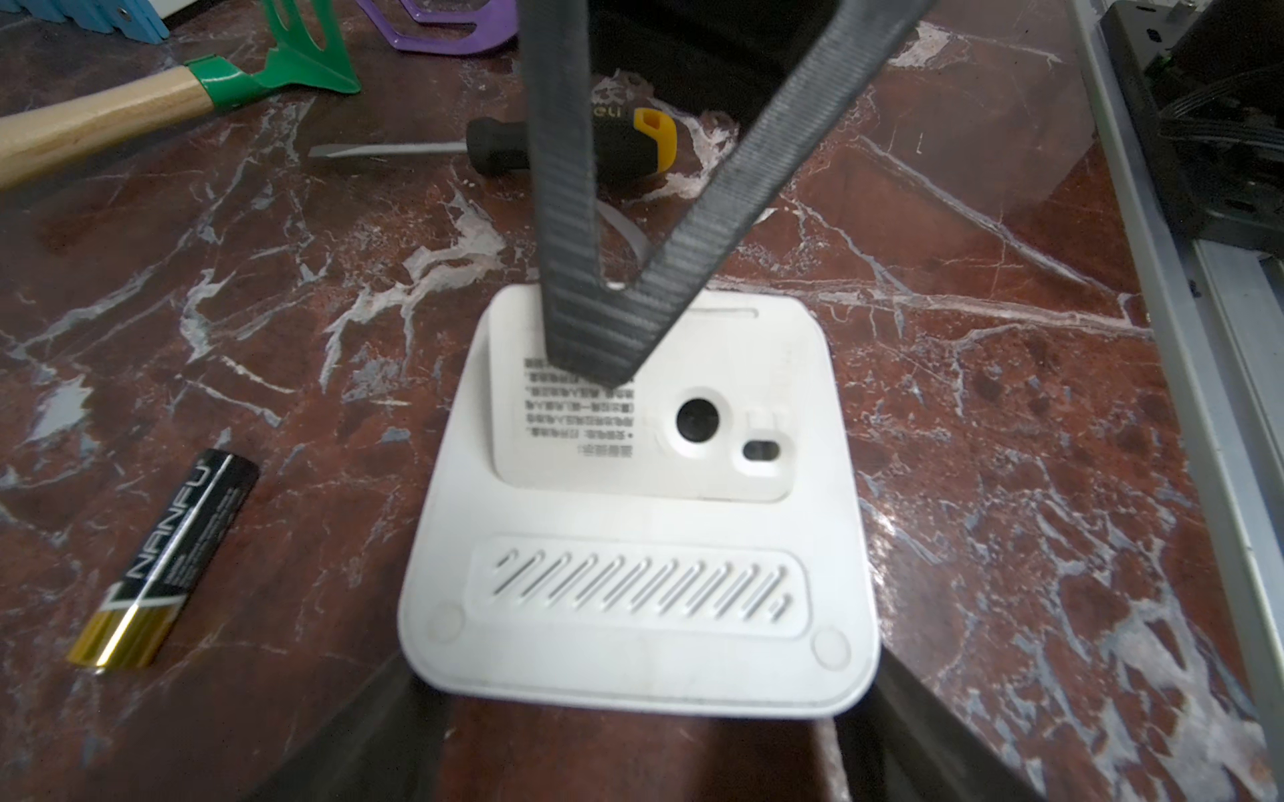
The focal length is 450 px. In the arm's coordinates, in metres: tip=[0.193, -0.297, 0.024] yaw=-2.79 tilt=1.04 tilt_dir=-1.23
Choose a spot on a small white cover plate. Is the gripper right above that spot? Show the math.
Small white cover plate: pixel (694, 459)
Spot straight below the gripper: (640, 653)
Error right in the picture ≈ 0.009 m
Error up in the picture ≈ 0.028 m
Picture right, in the arm's axes = (cos(yaw), sin(yaw)) = (cos(-2.79), sin(-2.79)) = (-0.939, -0.344)
Picture up, in the arm's axes = (-sin(yaw), cos(yaw)) = (0.344, -0.939)
Move = error right * picture right + error up * picture up = 0.009 * (-0.939, -0.344) + 0.028 * (0.344, -0.939) = (0.001, -0.029) m
Target = tip + move = (0.193, -0.297) + (0.001, -0.029) = (0.194, -0.326) m
Length of the move = sqrt(0.001^2 + (-0.029)^2) = 0.029 m
Lined up (within 0.02 m)? 0.029 >= 0.02, so no
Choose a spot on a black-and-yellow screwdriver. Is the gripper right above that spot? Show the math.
Black-and-yellow screwdriver: pixel (630, 150)
Spot straight below the gripper: (640, 653)
Error right in the picture ≈ -0.003 m
Error up in the picture ≈ 0.168 m
Picture right, in the arm's axes = (cos(yaw), sin(yaw)) = (cos(-2.79), sin(-2.79)) = (-0.939, -0.344)
Picture up, in the arm's axes = (-sin(yaw), cos(yaw)) = (0.344, -0.939)
Move = error right * picture right + error up * picture up = -0.003 * (-0.939, -0.344) + 0.168 * (0.344, -0.939) = (0.061, -0.157) m
Target = tip + move = (0.193, -0.297) + (0.061, -0.157) = (0.254, -0.454) m
Length of the move = sqrt(0.061^2 + (-0.157)^2) = 0.168 m
Lined up (within 0.02 m)? 0.168 >= 0.02, so no
